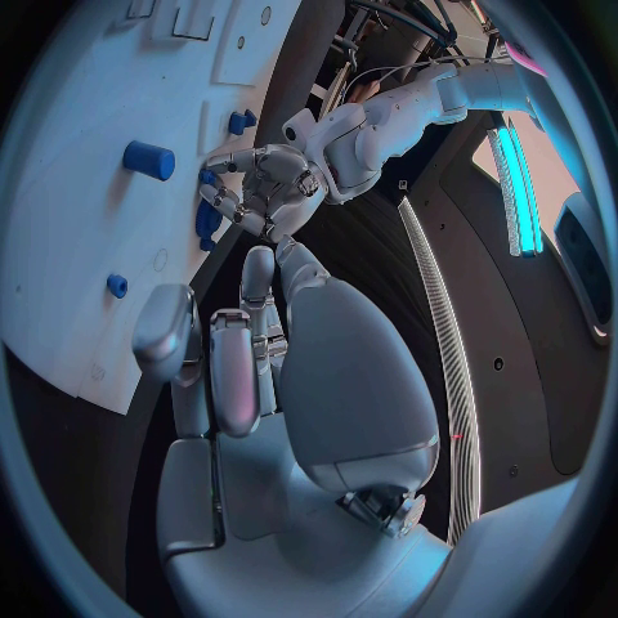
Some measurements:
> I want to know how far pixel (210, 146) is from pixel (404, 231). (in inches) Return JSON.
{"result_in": 92.3}
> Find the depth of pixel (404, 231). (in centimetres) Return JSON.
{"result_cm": 193.9}
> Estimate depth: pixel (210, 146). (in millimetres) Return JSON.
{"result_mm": 153}
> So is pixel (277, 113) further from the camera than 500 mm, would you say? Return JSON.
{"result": false}
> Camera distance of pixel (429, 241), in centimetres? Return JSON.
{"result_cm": 164.5}
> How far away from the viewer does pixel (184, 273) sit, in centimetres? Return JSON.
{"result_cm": 23.1}
